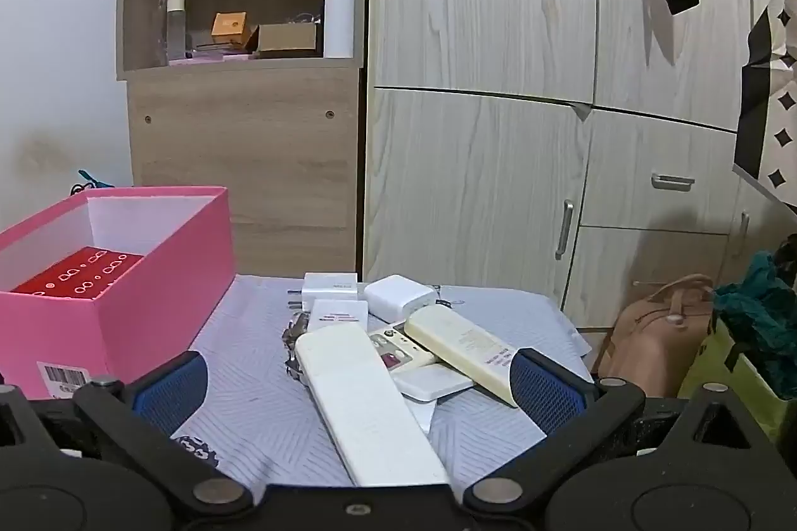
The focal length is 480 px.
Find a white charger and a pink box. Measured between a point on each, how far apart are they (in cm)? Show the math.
White charger: pixel (393, 299), depth ~ 45.6 cm
Pink box: pixel (154, 310), depth ~ 33.6 cm
Difference across the image ~ 19.0 cm
Depth difference = 45.6 - 33.6 = 12.0 cm
Distance = sqrt(difference across the image**2 + depth difference**2) = sqrt(19.0**2 + 12.0**2) = 22.5 cm
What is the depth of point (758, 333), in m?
0.482
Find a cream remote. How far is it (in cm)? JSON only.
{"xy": [467, 347], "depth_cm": 36.8}
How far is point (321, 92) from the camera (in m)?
0.776
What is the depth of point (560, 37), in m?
0.685
